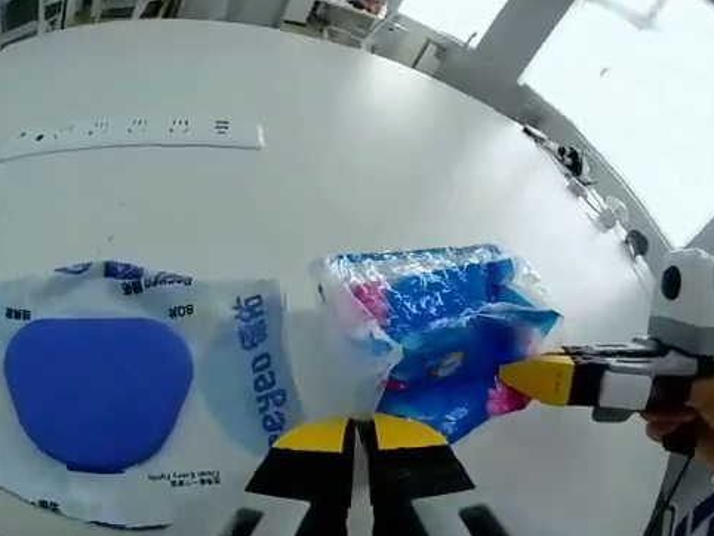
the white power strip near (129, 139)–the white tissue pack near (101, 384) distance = 0.213 m
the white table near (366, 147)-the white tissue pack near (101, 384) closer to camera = the white tissue pack
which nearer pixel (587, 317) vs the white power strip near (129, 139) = the white power strip near (129, 139)
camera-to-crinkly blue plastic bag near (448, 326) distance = 0.140 m
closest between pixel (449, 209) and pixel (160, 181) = pixel (160, 181)
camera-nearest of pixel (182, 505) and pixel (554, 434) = pixel (182, 505)
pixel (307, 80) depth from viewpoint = 0.412 m
